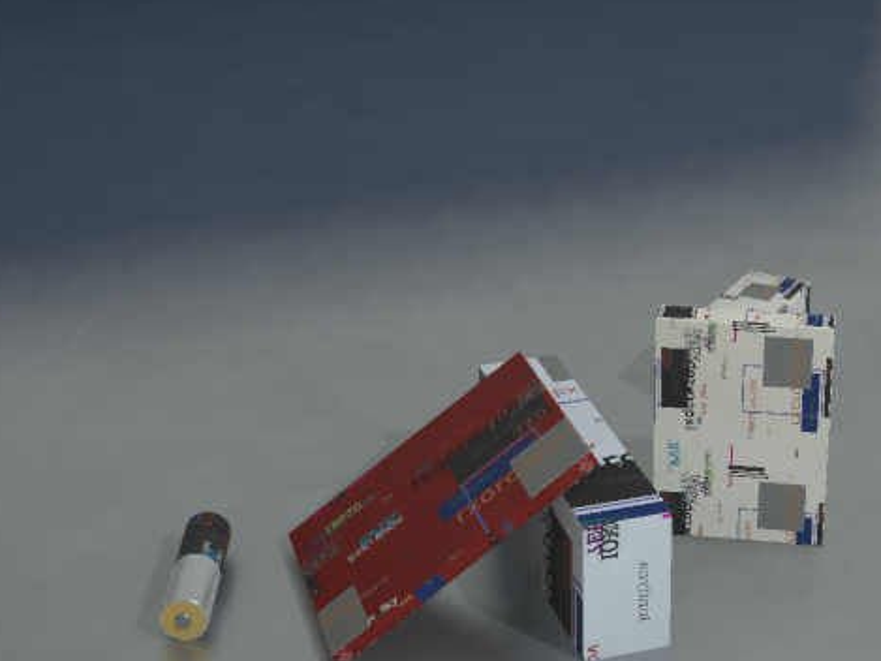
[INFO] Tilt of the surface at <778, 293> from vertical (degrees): 89
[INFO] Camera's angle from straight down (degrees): 66
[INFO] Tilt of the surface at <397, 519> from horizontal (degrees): 34
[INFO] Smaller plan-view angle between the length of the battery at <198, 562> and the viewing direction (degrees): 3
